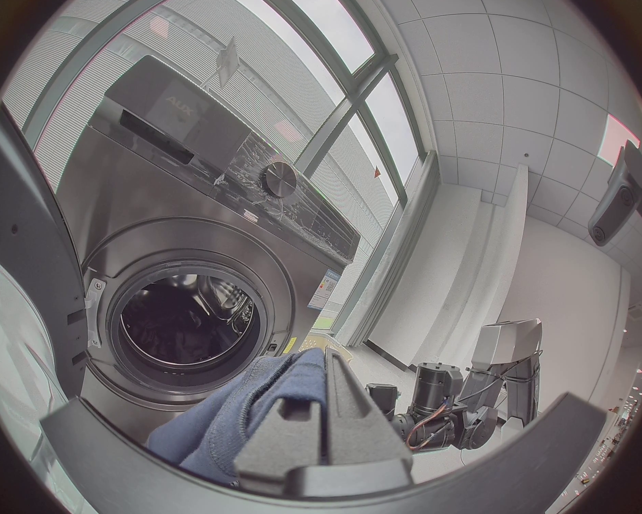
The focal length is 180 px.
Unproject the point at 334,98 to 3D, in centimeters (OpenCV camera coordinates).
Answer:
(10.3, -122.4, 108.5)

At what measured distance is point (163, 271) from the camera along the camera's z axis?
207mm

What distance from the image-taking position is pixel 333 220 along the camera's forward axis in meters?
0.40

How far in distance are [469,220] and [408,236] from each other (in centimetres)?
108.4

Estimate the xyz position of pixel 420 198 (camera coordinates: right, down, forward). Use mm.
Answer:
(1299, -762, 2071)

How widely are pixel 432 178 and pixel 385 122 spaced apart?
48.37 inches

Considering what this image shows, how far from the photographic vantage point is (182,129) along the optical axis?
158 millimetres

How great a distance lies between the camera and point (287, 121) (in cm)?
96.9

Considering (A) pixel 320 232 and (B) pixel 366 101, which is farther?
(B) pixel 366 101

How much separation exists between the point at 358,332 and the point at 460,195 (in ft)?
8.42

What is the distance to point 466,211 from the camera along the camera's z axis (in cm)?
214.6

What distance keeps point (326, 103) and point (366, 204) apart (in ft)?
3.33

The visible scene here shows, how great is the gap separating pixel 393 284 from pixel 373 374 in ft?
3.89

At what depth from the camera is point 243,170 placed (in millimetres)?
232

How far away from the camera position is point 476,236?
2.02 metres

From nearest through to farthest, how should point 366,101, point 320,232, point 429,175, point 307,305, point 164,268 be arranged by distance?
point 164,268
point 320,232
point 307,305
point 366,101
point 429,175

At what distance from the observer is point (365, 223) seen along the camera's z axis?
1862mm

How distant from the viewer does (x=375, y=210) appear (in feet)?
6.29

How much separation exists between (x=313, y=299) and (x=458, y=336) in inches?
97.52

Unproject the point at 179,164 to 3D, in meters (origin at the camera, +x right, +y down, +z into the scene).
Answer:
(-0.186, -0.121, 0.177)

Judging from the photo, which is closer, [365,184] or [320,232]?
[320,232]

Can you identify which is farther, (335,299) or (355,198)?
(335,299)

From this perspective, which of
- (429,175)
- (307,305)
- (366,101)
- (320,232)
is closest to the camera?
(320,232)
